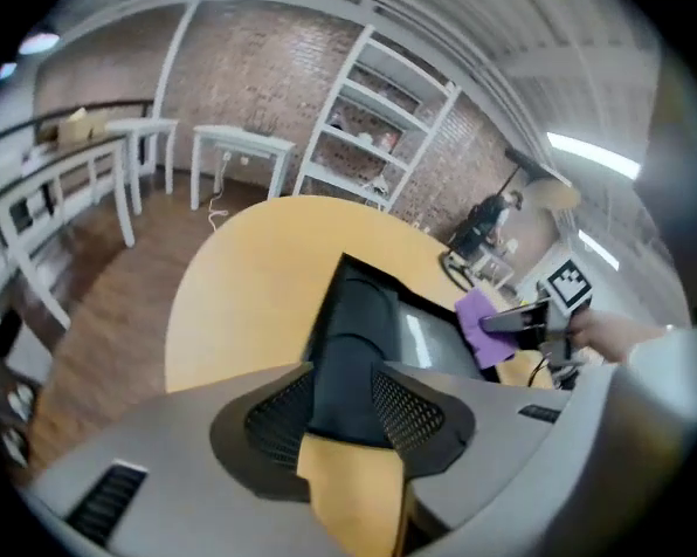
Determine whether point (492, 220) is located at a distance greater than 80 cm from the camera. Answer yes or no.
yes

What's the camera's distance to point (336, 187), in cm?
roughly 209.1 cm

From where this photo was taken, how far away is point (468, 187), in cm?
roughly 222.9 cm

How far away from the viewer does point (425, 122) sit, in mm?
roughly 1605 mm

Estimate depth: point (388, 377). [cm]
roughly 9.8 cm

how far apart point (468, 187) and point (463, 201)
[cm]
roughly 23.5 cm

